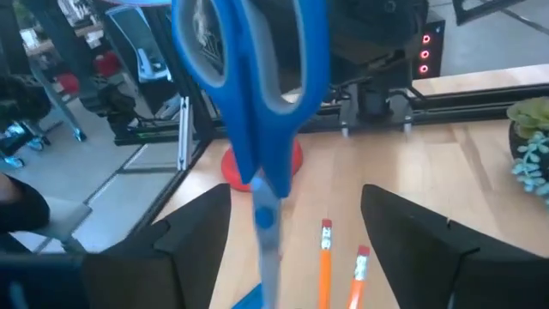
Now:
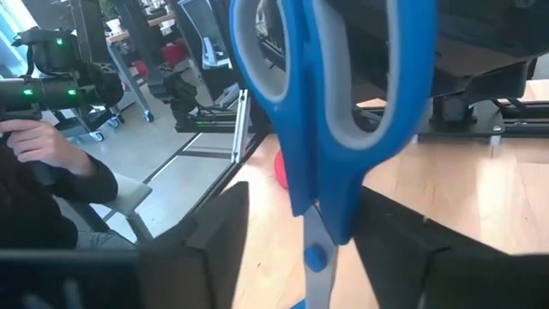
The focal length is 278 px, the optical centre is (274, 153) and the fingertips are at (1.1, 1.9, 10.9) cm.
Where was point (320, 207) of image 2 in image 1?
[263, 171]
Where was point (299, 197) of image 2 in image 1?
[245, 167]
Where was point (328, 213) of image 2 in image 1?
[271, 174]
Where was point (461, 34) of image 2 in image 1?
[350, 30]
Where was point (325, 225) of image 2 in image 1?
[269, 185]
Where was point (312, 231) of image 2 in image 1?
[260, 197]
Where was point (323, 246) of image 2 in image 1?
[270, 207]
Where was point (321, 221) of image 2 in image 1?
[265, 184]
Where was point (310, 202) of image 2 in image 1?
[254, 169]
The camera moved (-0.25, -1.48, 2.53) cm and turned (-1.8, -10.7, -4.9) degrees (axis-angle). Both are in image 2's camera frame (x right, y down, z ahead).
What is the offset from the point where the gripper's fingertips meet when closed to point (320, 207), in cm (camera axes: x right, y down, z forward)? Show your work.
Match in image 1: (263, 171)
Lens distortion: small
With the camera's turn undone = (263, 171) rotated by (1.8, 10.7, 4.9) degrees = (314, 164)
Shift in y = 164 - 207 = -43 px
Pixels from centre = 164 - 153 = 11 px
Depth = (focal length * move down - pixels from centre * move ahead) / shift = (278 * (-1.48) - 11 * 2.53) / (-43) = (-411.44 - 27.83) / (-43) = -439.27 / (-43) = 10.2 cm
Right of the camera = (x - centre x) * depth / focal length = (320 - 274) * 10.2 / 278 = 1.7 cm
Down from the camera = (y - centre y) * depth / focal length = (207 - 153) * 10.2 / 278 = 2.0 cm
Offset = (right, down, depth) - fingertips = (1.7, 2.0, 10.2) - (1.1, 1.9, 10.9) = (0.6, 0.1, -0.7) cm
Is that point where the fingertips would close? yes
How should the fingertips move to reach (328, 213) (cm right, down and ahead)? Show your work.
Match in image 1: (271, 174)
Lens distortion: small
With the camera's turn undone = (271, 174) rotated by (1.8, 10.7, 4.9) degrees = (322, 167)
Shift in y = 167 - 213 = -46 px
Pixels from centre = 167 - 153 = 14 px
Depth = (focal length * move down - pixels from centre * move ahead) / shift = (278 * (-1.48) - 14 * 2.53) / (-46) = (-411.44 - 35.42) / (-46) = -446.86 / (-46) = 9.7 cm
Right of the camera = (x - centre x) * depth / focal length = (328 - 274) * 9.7 / 278 = 1.9 cm
Down from the camera = (y - centre y) * depth / focal length = (213 - 153) * 9.7 / 278 = 2.1 cm
Offset = (right, down, depth) - fingertips = (1.9, 2.1, 9.7) - (1.1, 1.9, 10.9) = (0.8, 0.2, -1.2) cm
Is that point where the fingertips would close? yes
